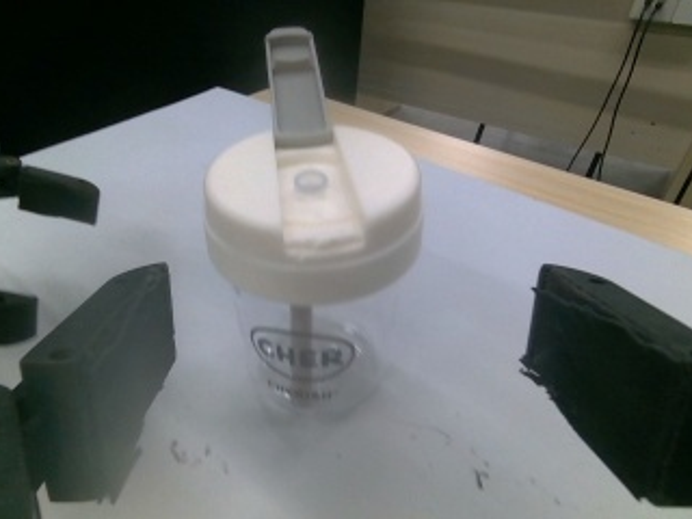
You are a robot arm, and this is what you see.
Guess how far point (442,260) is from the lens. Answer in centimeters. Tell me briefly. Answer: Close to 31.0 centimeters.
Camera distance of point (580,297)? Answer in centimeters. Tell me briefly. Answer: Looks like 8.6 centimeters.
how far away is point (44,461) from the camera in this shot
Answer in centimeters. Tell me briefly. Answer: Point (44,461) sits about 6.4 centimeters away.
Which one is less deep in the scene, point (610,414) or point (104,91)? Tell me briefly. Answer: Point (610,414).
How far off is point (52,40) from whoever took this picture? Answer in centimeters. Tell me briefly. Answer: Depth: 66.5 centimeters.
Based on this photo, what's the distance between point (442,260) and point (52,40)? Answer in centimeters. Tell me briefly. Answer: 69.5 centimeters or so.
I'm wondering how far point (44,461) is from point (610,414). Answer in centimeters. Tell me briefly. Answer: About 8.8 centimeters.
Point (656,370) is how far from the camera? Answer in centimeters. Tell me briefly. Answer: The depth is 7.1 centimeters.
